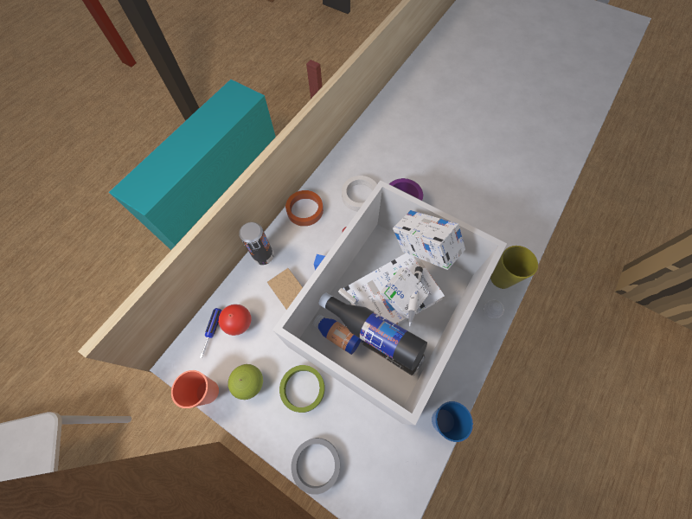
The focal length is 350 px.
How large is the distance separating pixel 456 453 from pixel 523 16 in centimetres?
176.4

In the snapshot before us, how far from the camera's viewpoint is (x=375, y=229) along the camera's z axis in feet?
3.062

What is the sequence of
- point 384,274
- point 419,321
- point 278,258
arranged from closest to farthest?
point 384,274
point 419,321
point 278,258

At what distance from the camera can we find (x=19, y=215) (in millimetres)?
2084

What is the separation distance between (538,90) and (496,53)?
0.679ft

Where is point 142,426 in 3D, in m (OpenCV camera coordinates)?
(-0.928, 0.763, 1.613)

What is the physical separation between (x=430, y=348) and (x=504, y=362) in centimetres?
110.6

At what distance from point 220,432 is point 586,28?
2171 millimetres

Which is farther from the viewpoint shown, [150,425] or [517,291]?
[150,425]

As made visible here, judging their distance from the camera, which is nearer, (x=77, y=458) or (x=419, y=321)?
(x=419, y=321)

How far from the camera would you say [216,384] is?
2.543 ft

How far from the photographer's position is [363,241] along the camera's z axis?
901mm

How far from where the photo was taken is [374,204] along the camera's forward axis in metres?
0.809

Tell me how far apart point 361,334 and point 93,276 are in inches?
73.42

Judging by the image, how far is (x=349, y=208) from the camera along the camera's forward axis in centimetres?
95.9

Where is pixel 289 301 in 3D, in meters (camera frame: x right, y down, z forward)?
(-0.134, 0.099, 0.835)

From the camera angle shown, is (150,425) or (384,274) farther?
(150,425)

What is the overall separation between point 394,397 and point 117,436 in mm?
1497

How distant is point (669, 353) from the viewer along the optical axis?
67.39 inches

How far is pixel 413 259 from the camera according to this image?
0.778m

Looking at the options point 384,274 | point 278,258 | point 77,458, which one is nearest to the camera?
point 384,274

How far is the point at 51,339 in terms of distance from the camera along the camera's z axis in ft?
5.849

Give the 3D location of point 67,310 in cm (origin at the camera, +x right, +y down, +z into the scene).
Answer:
(-144.9, 26.4, 184.4)
